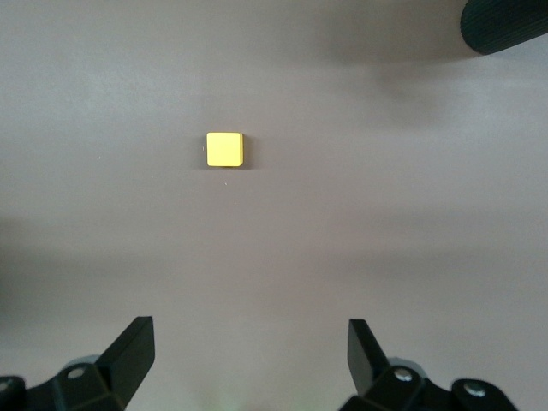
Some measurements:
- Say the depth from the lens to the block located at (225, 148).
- 49.8 cm
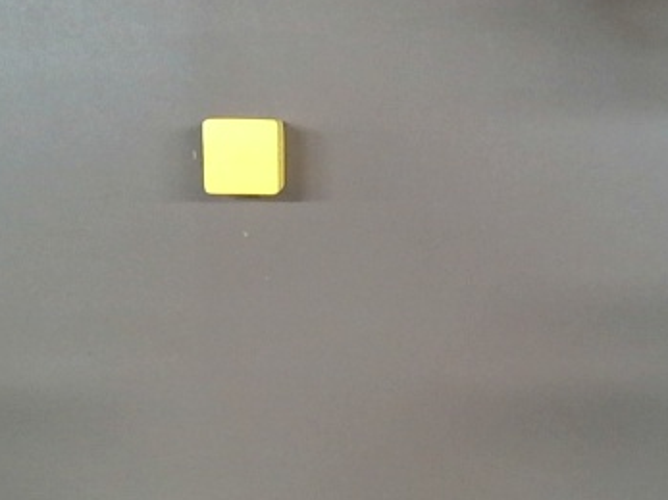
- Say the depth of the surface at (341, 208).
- 55.2 cm
